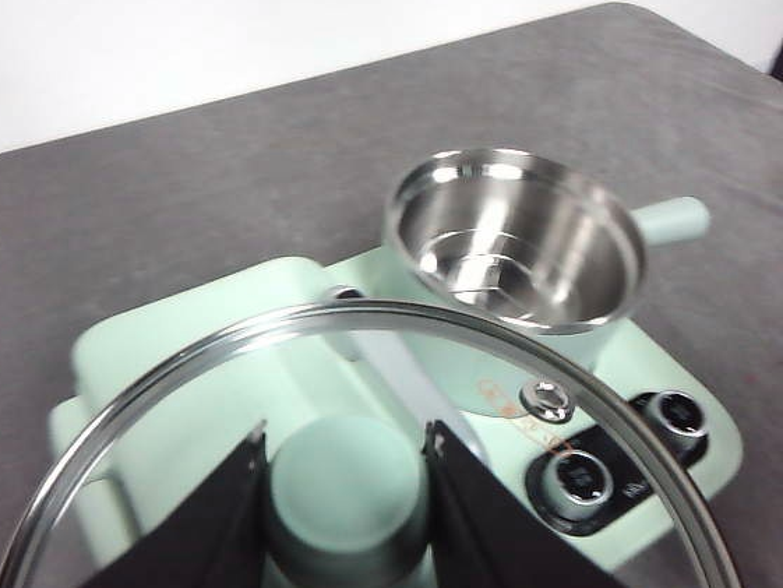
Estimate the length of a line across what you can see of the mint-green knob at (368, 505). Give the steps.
Real size: about 2.7 cm
Edge pixels: (267, 505), (426, 505)
Size in the image = 426 - 267 = 159 px
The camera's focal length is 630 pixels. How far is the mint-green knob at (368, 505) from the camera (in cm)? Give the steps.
Depth = focal length * real size / size in the image = 630 * 2.7 / 159 = 10.7 cm
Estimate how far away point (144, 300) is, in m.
0.50
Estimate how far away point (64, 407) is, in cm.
34.7
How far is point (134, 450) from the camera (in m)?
0.32
